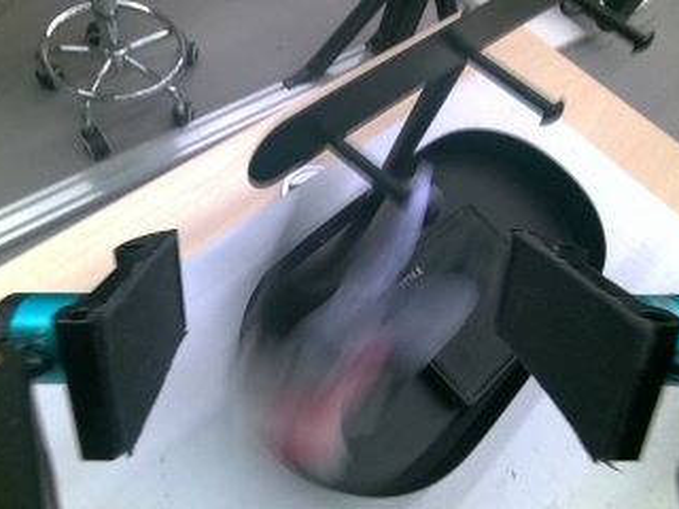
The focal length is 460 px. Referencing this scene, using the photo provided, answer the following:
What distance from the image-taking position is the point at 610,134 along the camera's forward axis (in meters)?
0.453

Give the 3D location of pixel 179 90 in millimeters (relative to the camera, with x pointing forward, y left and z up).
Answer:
(1133, 408, 419)

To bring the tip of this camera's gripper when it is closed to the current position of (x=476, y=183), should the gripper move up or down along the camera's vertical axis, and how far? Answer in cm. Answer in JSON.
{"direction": "up", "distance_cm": 6.1}

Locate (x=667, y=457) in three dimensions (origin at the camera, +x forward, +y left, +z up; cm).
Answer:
(30.9, -20.7, -12.9)

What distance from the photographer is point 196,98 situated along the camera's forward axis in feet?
3.726

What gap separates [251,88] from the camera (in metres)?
1.197

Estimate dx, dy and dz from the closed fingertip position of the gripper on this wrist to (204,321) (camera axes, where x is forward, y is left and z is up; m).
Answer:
(0.161, 0.083, -0.034)

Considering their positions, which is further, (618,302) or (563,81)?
(563,81)

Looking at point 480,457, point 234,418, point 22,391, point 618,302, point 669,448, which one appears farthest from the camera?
point 669,448

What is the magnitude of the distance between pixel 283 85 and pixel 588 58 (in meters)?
1.075

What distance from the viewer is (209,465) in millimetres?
241

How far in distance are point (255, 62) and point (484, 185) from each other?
105.3 cm

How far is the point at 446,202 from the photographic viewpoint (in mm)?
353

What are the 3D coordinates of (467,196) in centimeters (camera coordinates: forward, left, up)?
(35.9, -9.7, 4.4)

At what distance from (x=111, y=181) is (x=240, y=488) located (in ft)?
3.016

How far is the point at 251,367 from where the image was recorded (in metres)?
0.261

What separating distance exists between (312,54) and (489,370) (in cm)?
121.6

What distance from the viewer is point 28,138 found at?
0.977 m

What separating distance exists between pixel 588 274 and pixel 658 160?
45.0 centimetres

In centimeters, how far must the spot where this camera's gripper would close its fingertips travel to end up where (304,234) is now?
20.2

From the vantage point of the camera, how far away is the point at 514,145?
1.173 ft

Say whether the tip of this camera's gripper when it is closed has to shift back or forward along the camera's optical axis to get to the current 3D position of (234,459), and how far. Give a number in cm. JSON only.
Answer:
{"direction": "forward", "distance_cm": 13.3}

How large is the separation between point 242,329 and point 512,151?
0.807 ft

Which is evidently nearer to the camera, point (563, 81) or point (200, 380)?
point (200, 380)

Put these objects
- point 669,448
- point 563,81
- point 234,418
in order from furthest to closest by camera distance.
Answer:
point 563,81, point 669,448, point 234,418

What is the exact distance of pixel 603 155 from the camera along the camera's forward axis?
0.416m
